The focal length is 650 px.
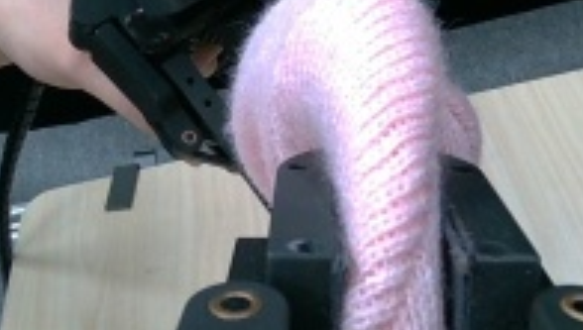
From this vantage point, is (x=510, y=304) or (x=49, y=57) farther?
(x=49, y=57)

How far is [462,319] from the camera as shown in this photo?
0.08 metres

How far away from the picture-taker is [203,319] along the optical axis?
69 mm

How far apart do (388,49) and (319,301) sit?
3.7cm

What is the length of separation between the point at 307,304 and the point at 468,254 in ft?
0.07

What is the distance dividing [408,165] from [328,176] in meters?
0.02

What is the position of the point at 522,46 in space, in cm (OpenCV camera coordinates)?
(52.2, -26.9, 144.4)

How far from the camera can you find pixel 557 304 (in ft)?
0.24

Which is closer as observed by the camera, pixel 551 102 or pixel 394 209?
pixel 394 209

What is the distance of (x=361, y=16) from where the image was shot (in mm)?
94

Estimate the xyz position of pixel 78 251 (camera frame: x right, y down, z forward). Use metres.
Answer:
(-0.160, 0.065, 0.494)

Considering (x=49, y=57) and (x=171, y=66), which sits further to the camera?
(x=49, y=57)

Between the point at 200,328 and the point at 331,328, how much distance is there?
21 millimetres

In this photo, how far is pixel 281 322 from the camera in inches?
2.71

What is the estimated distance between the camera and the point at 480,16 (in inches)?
48.78

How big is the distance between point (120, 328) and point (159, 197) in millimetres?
110

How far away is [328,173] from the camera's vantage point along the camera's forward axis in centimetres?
9.9

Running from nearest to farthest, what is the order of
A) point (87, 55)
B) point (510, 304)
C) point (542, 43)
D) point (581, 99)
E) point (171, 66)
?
point (510, 304) → point (171, 66) → point (87, 55) → point (581, 99) → point (542, 43)

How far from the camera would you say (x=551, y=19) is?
1485 mm

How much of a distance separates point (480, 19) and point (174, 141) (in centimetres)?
112.6

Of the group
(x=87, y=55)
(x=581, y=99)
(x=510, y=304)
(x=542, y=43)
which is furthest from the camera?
(x=542, y=43)

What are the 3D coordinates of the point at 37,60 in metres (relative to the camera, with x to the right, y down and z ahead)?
(-0.105, -0.043, 0.270)

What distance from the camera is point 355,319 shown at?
3.22 inches
